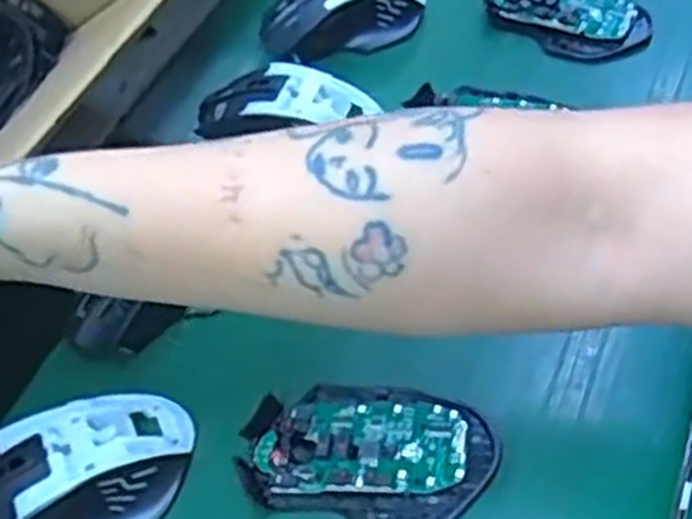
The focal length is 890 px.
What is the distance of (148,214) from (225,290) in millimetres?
39

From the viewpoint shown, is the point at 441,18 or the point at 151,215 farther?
the point at 441,18

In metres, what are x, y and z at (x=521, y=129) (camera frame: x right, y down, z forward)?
(0.062, -0.046, 0.311)

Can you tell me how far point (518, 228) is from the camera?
30.8 cm

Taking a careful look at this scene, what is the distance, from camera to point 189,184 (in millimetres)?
332

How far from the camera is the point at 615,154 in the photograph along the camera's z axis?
294mm

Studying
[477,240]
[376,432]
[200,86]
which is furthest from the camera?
[200,86]

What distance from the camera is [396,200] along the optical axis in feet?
1.024

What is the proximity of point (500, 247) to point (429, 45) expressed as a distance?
344mm

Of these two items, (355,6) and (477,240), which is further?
(355,6)

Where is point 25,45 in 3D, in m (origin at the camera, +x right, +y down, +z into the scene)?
(-0.177, -0.120, 0.544)

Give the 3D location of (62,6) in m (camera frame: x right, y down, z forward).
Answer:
(-0.173, -0.157, 0.597)

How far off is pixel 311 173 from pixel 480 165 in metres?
0.060

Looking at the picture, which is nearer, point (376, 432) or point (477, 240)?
point (477, 240)

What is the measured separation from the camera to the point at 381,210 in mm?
314

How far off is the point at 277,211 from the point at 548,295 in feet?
0.334

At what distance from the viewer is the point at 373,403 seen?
1.409 feet

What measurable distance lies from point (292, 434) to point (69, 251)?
144 mm

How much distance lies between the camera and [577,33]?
58.8 centimetres

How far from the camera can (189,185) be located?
0.332 metres

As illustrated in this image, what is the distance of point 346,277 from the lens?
0.324 m

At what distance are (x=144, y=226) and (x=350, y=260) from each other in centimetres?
7.4

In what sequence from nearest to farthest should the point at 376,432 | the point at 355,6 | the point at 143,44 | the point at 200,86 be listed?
the point at 376,432 → the point at 355,6 → the point at 143,44 → the point at 200,86
